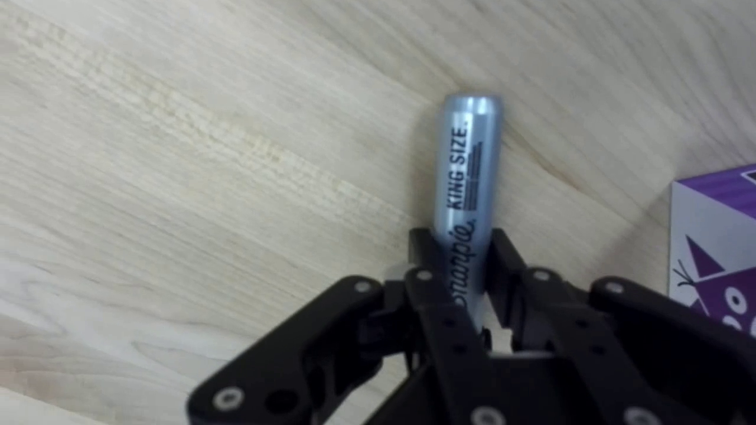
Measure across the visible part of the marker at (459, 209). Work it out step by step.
Actual size: about 2.0 cm
Edge pixels: (434, 208), (492, 212)
Size in pixels = sqrt((492 - 434)^2 + (212 - 208)^2) = 58 px
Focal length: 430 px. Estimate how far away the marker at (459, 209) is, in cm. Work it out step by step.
Distance = focal length * actual size / size in pixels = 430 * 2.0 / 58 = 14.8 cm
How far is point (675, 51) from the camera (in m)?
0.15
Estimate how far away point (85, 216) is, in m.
0.17
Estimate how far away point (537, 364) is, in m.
0.10
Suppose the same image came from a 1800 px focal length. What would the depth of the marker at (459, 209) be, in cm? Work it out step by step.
Distance = focal length * actual size / size in pixels = 1800 * 2.0 / 58 = 62.1 cm
